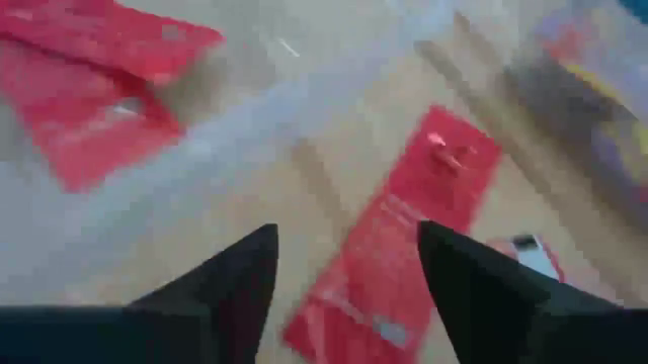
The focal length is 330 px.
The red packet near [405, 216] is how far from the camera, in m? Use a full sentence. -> In camera coordinates, the red packet near [405, 216] has a depth of 0.144 meters.
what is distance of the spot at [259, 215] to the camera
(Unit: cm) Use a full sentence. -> The range from the camera to the spot at [259, 215] is 13.0 centimeters.
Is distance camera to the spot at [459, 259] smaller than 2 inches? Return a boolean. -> False
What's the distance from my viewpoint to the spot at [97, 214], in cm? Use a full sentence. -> From where the picture was taken, the spot at [97, 214] is about 11.8 centimeters away.
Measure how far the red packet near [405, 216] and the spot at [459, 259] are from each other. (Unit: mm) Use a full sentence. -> Going straight from the red packet near [405, 216] to the spot at [459, 259] covers 62 millimeters.
